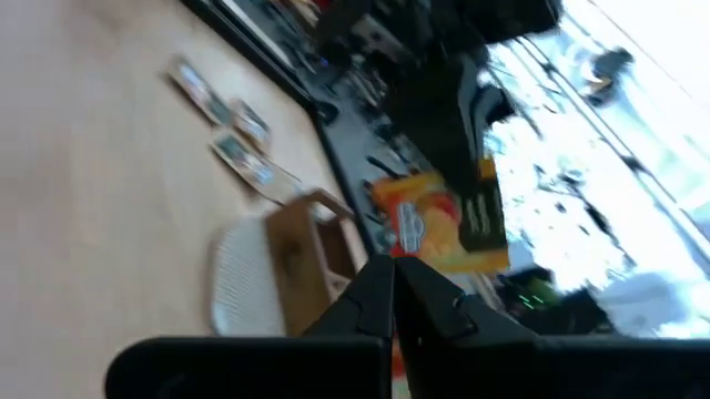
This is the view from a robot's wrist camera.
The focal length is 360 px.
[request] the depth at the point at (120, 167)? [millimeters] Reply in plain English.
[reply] The camera depth at the point at (120, 167) is 235 mm.
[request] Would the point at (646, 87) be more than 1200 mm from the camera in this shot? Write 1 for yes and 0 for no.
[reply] 1
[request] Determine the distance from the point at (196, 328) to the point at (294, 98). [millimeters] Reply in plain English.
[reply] The 3D distance between the point at (196, 328) and the point at (294, 98) comes to 524 mm.
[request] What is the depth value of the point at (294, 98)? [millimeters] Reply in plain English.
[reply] The depth of the point at (294, 98) is 671 mm.
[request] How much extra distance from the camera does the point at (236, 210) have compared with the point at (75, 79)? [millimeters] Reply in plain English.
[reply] Seen from the camera, the point at (236, 210) lies further off than the point at (75, 79) by about 89 mm.
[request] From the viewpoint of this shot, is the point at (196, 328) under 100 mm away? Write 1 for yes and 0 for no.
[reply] 0
